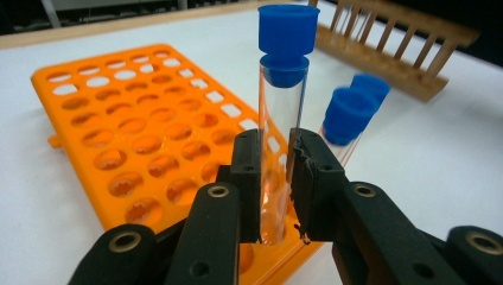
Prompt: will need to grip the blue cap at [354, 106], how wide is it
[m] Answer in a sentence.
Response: The blue cap at [354, 106] is roughly 0.015 meters across.

